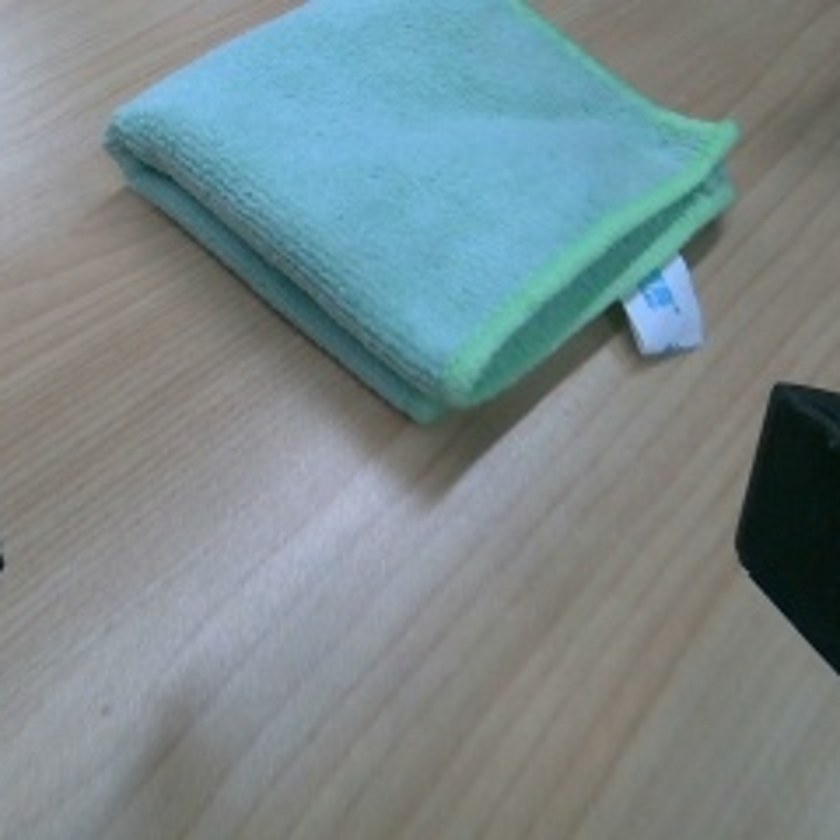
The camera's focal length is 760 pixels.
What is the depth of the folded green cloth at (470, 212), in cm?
19.4
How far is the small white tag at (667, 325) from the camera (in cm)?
18.8
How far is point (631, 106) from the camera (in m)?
0.21
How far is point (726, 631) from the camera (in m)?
0.15
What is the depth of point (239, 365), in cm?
18.6
